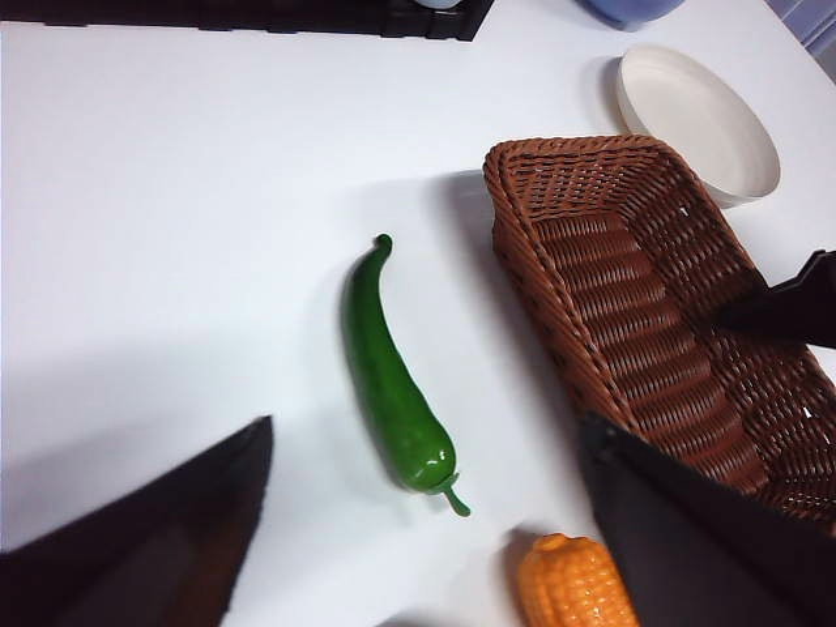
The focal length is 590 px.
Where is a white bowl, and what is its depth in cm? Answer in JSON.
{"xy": [699, 118], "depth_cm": 64.1}
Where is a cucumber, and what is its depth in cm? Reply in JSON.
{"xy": [389, 372], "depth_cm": 30.7}
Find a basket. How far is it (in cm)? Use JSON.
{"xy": [653, 328], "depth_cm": 42.9}
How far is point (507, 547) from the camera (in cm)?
32.3
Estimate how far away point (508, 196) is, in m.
0.357
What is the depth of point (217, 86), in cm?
40.3
